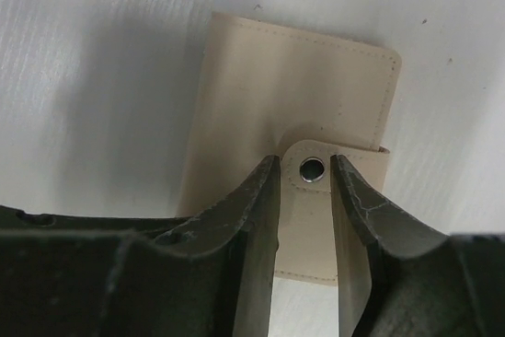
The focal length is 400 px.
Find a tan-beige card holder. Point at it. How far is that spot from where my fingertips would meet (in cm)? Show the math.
Where the fingertips would meet: at (303, 162), depth ~ 15.0 cm
Tan-beige card holder: at (297, 86), depth ~ 14.9 cm
Forward = object depth - fingertip depth = 14.9 - 15.0 = -0.1 cm
Right of the fingertips ~ -0.2 cm
Down from the fingertips ~ -2.8 cm
Straight-line distance = sqrt(forward**2 + right**2 + down**2) = sqrt((-0.1)**2 + (-0.2)**2 + (-2.8)**2) = 2.8 cm
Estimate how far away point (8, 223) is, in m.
0.095
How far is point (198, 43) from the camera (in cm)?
16.0
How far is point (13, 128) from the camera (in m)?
0.157
